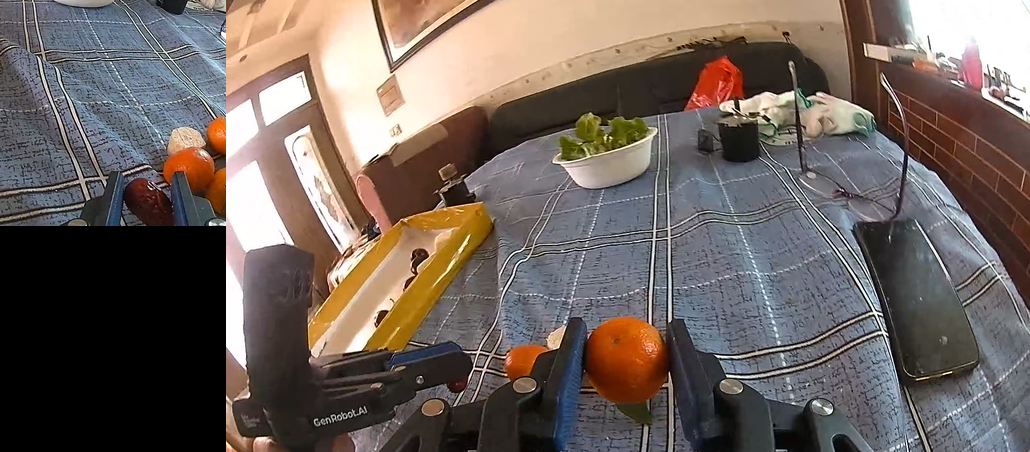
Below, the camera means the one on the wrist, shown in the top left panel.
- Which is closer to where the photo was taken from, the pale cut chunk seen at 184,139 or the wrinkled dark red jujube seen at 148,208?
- The wrinkled dark red jujube sits closer.
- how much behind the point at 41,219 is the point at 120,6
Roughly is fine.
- My estimate is 24 centimeters.
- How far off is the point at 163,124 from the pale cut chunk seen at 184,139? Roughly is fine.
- Looks like 3 centimeters.
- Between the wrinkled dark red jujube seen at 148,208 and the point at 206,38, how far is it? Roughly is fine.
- Looks like 33 centimeters.
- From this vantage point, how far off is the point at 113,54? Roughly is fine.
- That's 27 centimeters.
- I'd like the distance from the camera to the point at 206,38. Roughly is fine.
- Close to 36 centimeters.
